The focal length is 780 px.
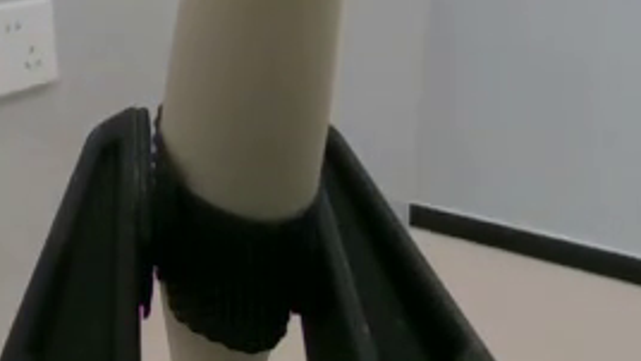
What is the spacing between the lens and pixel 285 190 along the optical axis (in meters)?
0.091

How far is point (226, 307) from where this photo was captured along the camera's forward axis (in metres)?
0.097

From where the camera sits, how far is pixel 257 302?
0.316 feet

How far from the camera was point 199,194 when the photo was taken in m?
0.090

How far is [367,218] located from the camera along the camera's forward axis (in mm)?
96

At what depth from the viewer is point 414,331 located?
8.4cm
